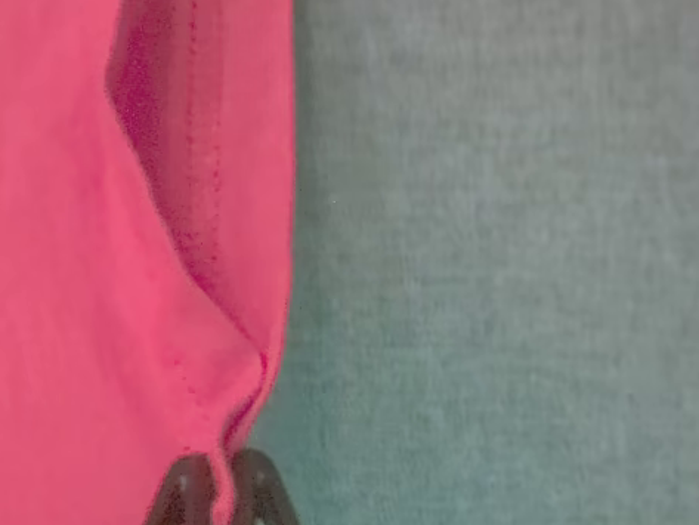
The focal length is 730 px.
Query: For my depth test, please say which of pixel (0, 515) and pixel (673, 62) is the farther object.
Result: pixel (673, 62)
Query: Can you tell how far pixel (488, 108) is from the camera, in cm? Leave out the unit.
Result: 16.0
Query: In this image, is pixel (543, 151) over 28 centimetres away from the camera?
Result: No
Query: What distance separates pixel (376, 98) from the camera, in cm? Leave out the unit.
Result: 15.9
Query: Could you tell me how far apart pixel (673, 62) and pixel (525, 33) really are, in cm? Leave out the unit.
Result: 2.9
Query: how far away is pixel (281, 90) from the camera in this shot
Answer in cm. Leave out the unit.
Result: 14.8
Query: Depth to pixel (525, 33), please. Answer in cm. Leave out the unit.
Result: 16.3
